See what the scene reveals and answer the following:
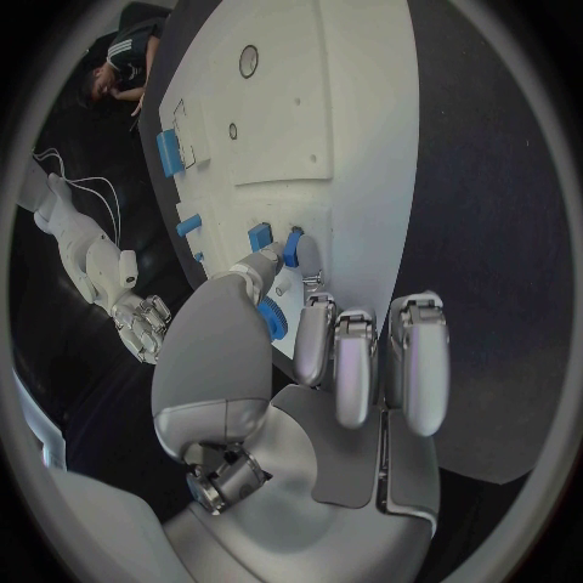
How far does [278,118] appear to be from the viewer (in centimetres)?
8.8

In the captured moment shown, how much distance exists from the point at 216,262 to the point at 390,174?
0.27 metres

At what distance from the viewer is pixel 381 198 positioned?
0.08 m

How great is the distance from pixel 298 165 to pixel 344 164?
0.03m

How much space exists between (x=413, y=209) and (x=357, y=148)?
0.04 m

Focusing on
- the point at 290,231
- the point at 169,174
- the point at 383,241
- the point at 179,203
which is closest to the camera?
the point at 383,241

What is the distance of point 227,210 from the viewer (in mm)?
184

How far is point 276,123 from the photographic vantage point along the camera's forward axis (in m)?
0.09

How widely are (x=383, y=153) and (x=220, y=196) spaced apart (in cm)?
18.0

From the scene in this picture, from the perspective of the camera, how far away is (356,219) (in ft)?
0.33

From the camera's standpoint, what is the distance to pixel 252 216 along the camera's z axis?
15.9 centimetres

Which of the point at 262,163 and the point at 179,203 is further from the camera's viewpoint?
the point at 179,203

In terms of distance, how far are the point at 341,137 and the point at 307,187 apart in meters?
0.04

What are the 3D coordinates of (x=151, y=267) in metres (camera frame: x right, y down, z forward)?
(-0.826, -0.111, 0.748)

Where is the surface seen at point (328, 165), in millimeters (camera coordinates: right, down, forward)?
(22, -62, 89)

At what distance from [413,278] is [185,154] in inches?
10.16

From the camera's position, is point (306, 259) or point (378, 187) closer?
point (378, 187)

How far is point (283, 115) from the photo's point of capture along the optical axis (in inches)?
3.37

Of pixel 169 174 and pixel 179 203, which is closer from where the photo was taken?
pixel 169 174

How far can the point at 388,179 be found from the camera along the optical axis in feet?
0.25

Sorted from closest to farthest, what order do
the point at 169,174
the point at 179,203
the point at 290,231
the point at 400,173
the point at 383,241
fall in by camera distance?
the point at 400,173, the point at 383,241, the point at 290,231, the point at 169,174, the point at 179,203

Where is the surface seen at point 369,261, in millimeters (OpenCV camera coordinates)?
(54, -17, 109)

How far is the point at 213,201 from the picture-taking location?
0.637 feet
